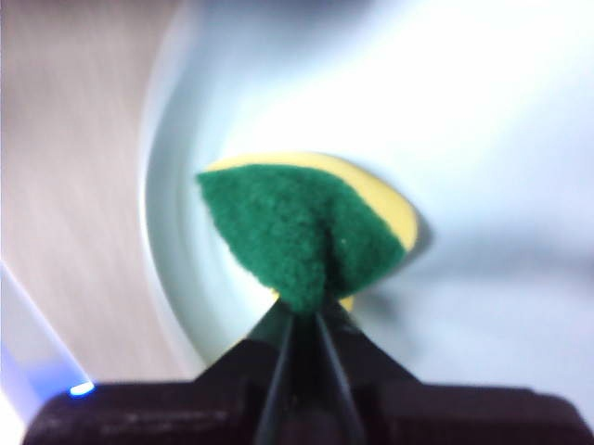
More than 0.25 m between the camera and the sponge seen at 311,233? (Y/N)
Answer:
N
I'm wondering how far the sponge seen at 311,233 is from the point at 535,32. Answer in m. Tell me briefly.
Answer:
Best guess: 0.118 m.
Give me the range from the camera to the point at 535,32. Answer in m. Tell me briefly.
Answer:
It's roughly 0.163 m from the lens.
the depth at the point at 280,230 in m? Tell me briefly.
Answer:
0.146 m.
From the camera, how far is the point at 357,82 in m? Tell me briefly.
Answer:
The camera is 0.188 m from the point at 357,82.
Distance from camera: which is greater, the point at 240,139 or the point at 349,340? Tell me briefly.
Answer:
The more distant is the point at 240,139.
